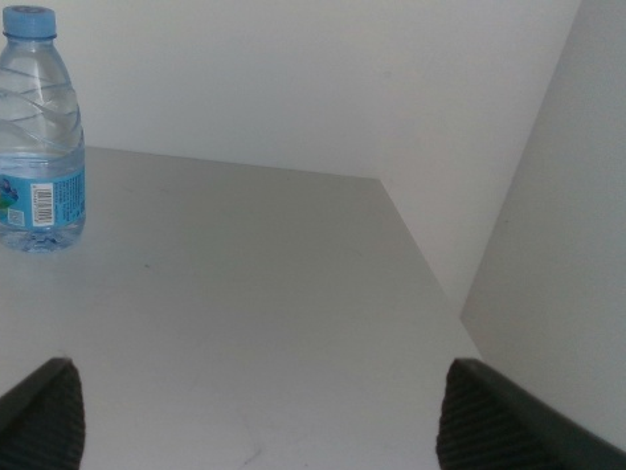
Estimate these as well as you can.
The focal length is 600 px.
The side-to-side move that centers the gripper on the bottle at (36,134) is 14.0 cm left.
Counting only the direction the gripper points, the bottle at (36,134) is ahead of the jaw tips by 30.1 cm.
